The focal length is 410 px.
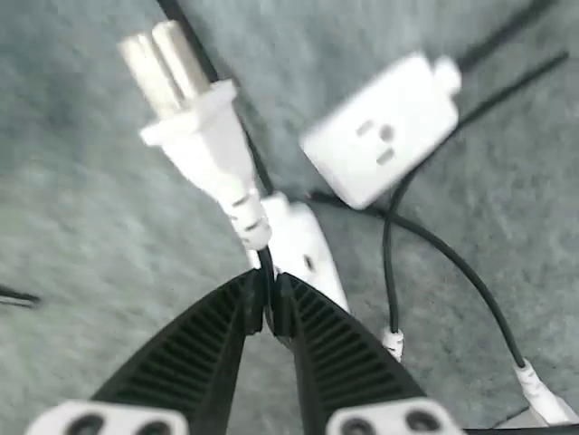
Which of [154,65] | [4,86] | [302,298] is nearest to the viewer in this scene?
[154,65]

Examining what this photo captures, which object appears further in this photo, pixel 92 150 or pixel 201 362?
pixel 92 150

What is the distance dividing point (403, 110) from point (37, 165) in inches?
5.40

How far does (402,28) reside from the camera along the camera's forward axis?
5.78 inches

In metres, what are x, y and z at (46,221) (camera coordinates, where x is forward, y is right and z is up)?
(0.164, -0.101, -0.001)

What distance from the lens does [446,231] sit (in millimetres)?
175

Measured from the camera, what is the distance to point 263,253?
12.3 centimetres

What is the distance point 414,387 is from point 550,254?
13.3 centimetres

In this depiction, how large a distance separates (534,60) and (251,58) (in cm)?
10.5

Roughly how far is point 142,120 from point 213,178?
0.077 metres

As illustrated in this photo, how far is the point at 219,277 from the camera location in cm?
17.6

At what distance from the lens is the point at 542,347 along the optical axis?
7.77 inches

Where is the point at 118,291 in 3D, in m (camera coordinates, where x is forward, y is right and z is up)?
(0.176, -0.077, -0.031)

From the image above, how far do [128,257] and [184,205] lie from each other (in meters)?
0.034

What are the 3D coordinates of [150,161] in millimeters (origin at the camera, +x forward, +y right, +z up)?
(158, -57, 22)

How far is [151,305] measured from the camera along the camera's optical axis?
17.9 centimetres

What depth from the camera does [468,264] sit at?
0.181m

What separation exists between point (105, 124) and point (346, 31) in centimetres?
9.5

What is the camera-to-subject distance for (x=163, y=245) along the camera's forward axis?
0.557 ft

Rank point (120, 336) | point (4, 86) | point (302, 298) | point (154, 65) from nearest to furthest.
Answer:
point (154, 65)
point (302, 298)
point (4, 86)
point (120, 336)

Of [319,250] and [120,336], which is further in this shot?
[120,336]

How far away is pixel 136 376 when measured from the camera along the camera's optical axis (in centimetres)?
8.3

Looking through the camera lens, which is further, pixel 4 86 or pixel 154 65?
pixel 4 86
